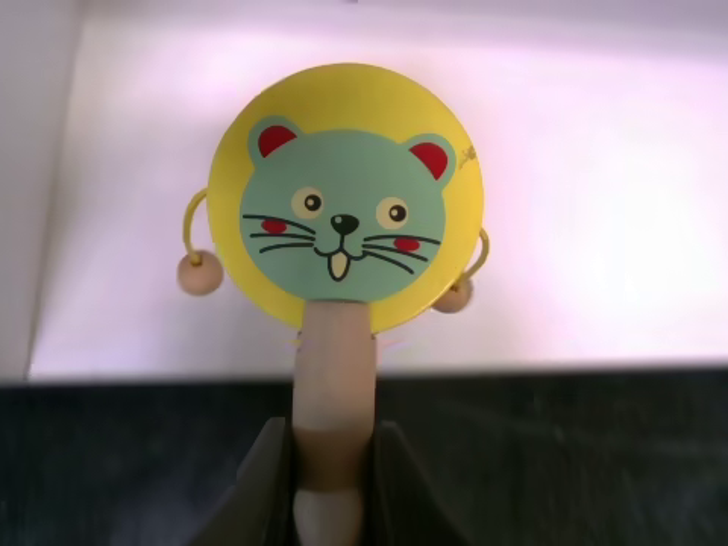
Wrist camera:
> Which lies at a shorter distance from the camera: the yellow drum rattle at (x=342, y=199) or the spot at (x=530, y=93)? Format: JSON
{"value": "yellow drum rattle at (x=342, y=199)"}
